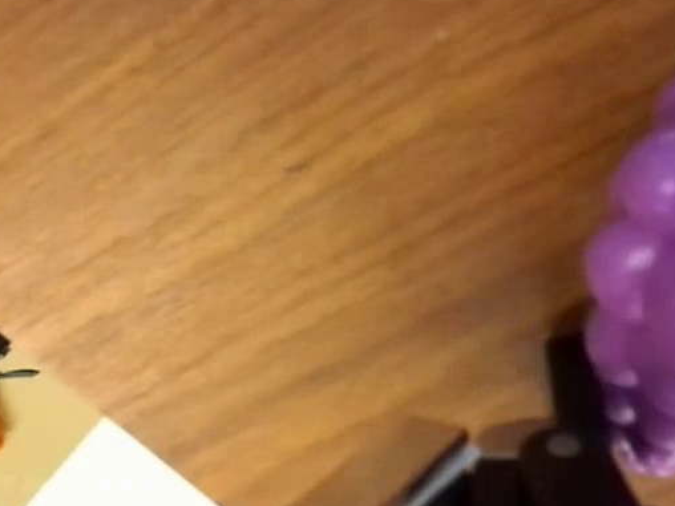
How far back from the lens is pixel <43, 474>?
(a) 1268 mm
(b) 2240 mm
Answer:
a
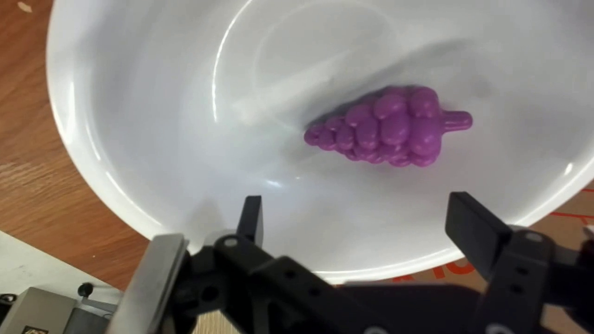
How far back from the lens is the bowl at <139, 116>?
(a) 152 mm
(b) 97 mm
(c) 238 mm
(d) 62 mm
Answer:
a
